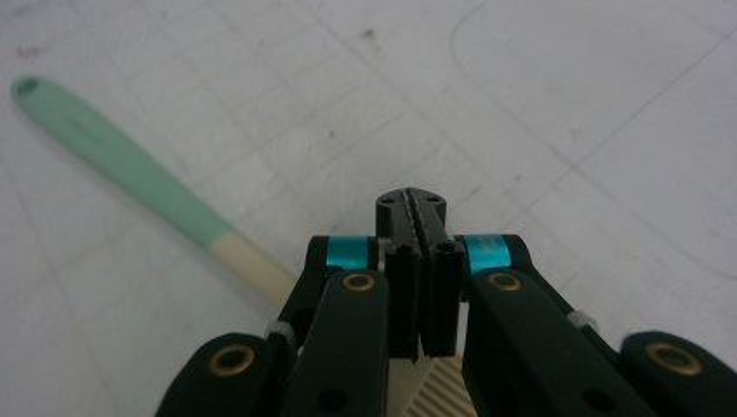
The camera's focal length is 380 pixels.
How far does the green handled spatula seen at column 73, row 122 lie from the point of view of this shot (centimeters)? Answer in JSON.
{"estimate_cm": 13.6}

